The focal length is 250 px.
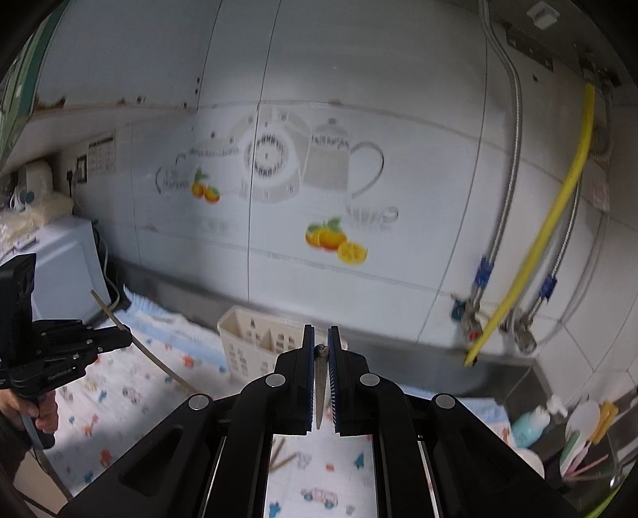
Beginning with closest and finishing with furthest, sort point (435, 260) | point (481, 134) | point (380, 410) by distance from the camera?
point (380, 410), point (481, 134), point (435, 260)

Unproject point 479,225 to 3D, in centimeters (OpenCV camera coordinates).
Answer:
(24.2, -5.4, 31.5)

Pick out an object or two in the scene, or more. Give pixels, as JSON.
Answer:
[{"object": "yellow hose", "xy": [539, 238]}, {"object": "blue soap bottle", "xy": [530, 425]}]

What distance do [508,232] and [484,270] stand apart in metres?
0.082

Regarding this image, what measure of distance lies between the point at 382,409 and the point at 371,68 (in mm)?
378

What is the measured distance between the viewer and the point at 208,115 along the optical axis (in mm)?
338

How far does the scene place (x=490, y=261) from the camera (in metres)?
0.295

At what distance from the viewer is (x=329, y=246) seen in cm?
38.5

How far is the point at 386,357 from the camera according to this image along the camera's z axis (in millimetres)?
419

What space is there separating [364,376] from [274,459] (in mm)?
341

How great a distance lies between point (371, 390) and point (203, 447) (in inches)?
2.20

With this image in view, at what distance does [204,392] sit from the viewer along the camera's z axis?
1.210ft

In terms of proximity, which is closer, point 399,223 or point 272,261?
point 399,223

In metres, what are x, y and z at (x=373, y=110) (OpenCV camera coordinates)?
(0.075, -0.206, 0.292)

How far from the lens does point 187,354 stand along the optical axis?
43.7 cm

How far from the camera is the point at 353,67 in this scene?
0.887ft

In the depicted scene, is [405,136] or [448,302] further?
[448,302]

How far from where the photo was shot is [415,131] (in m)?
0.290
